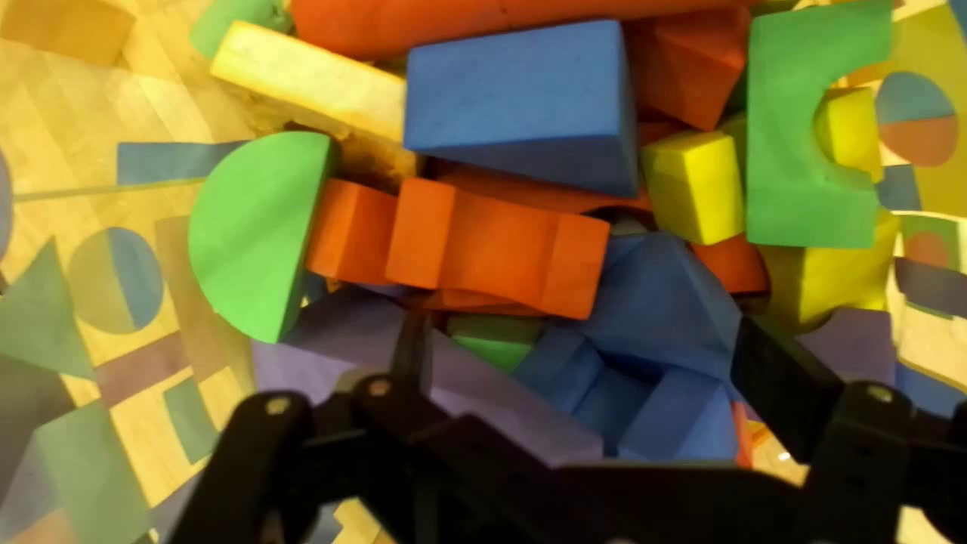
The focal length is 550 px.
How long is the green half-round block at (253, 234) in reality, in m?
0.071m
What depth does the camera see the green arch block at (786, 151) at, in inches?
7.2in
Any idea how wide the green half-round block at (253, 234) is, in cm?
4.1cm
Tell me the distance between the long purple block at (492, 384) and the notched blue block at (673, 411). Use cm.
6.4cm
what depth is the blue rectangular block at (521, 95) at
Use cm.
17.5cm
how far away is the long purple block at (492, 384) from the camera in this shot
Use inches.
8.1in
